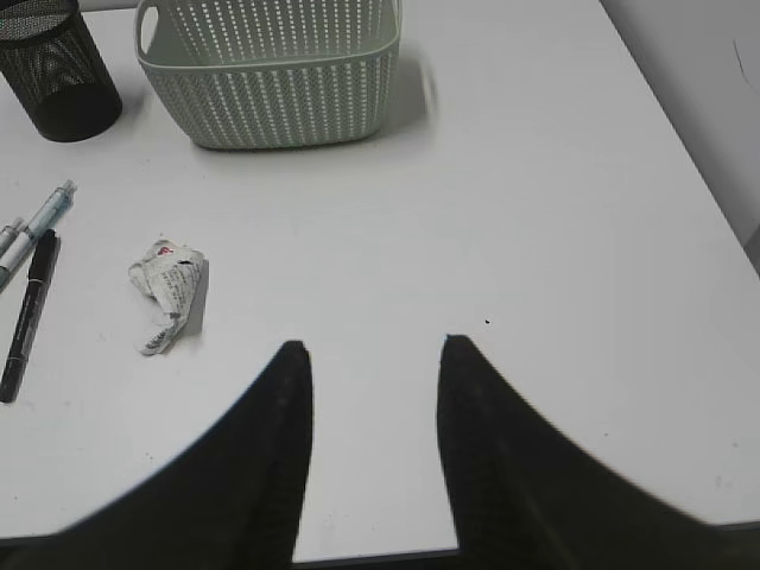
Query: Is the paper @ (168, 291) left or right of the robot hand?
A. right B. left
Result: B
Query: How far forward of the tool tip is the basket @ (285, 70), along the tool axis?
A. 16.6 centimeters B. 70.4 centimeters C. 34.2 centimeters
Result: C
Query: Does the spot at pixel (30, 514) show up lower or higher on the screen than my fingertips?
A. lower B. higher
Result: A
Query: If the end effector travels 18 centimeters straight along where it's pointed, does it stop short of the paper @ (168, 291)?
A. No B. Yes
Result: B
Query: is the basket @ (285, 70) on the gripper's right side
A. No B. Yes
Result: A
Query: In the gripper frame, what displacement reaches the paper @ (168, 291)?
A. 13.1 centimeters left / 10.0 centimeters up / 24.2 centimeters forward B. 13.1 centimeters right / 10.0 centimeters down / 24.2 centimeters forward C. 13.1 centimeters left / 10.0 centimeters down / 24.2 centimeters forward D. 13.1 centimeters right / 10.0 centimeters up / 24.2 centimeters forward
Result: C
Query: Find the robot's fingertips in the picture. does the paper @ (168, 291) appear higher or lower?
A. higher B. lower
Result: A
